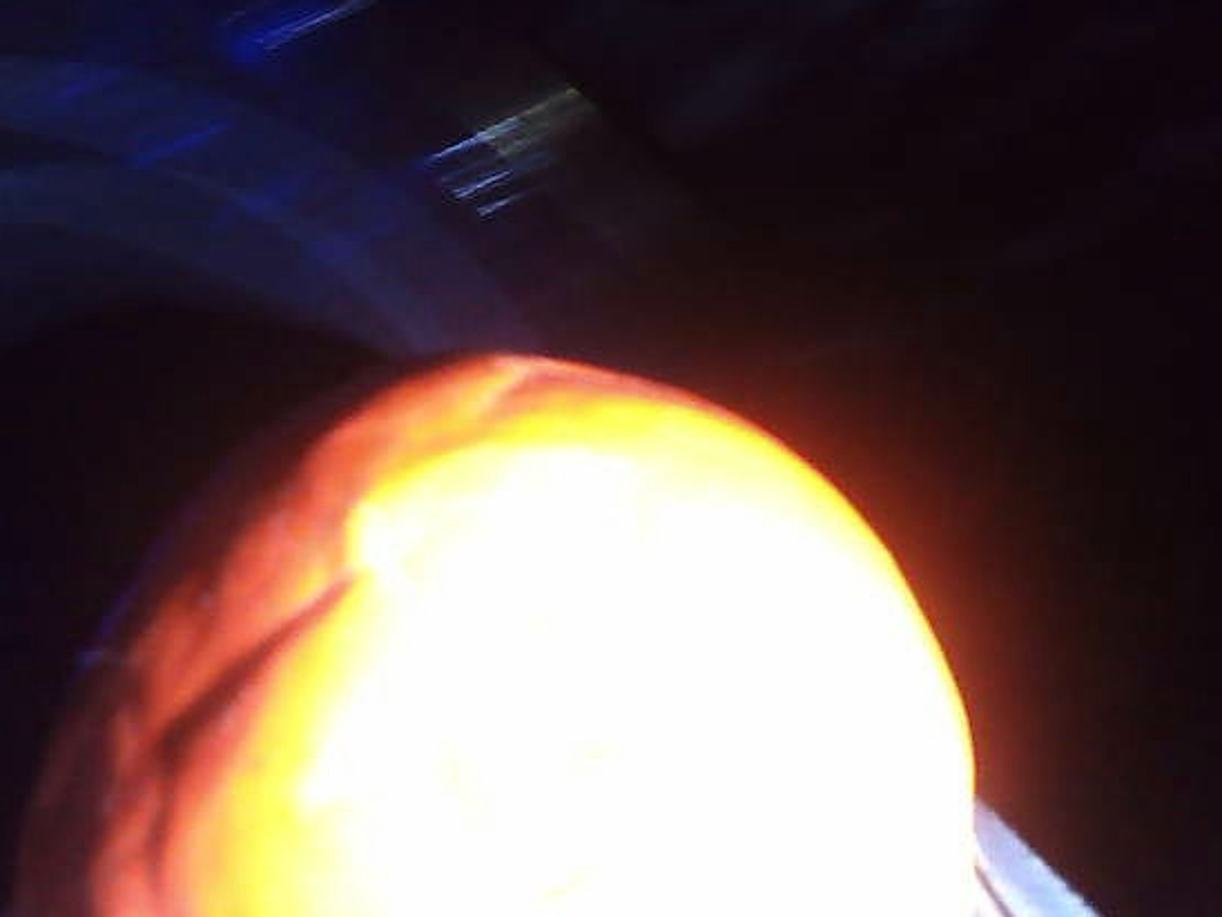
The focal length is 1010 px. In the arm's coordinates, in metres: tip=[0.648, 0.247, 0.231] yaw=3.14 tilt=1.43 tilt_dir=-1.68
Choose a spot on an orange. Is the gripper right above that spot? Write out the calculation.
Orange: pixel (538, 677)
Where the gripper would land: (520, 775)
Gap right in the image ≈ -0.006 m
Gap up in the image ≈ 0.002 m
Image right, in the arm's axes = (cos(yaw), sin(yaw)) = (cos(3.14), sin(3.14)) = (-1.000, 0.002)
Image up, in the arm's axes = (-sin(yaw), cos(yaw)) = (-0.002, -1.000)
Move = gap right · image right + gap up · image up = -0.006 · (-1.000, 0.002) + 0.002 · (-0.002, -1.000) = (0.006, -0.002) m
New position = tip + move = (0.648, 0.247) + (0.006, -0.002) = (0.654, 0.245) m
Length of the move = √(0.006² + (-0.002)²) = 0.006 m
Lined up (within 0.02 m)? 0.006 < 0.02, so yes
